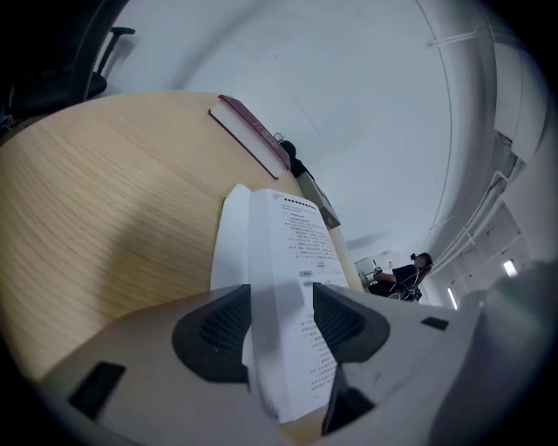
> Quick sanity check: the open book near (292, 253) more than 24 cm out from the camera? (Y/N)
N
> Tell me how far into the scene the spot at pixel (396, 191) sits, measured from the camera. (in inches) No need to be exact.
approximately 39 in
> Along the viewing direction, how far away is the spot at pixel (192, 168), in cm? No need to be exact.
approximately 12 cm
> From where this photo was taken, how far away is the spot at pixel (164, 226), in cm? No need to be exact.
approximately 8 cm
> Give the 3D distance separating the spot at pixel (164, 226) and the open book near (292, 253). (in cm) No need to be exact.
approximately 12 cm
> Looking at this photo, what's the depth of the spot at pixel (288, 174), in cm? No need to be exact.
approximately 44 cm
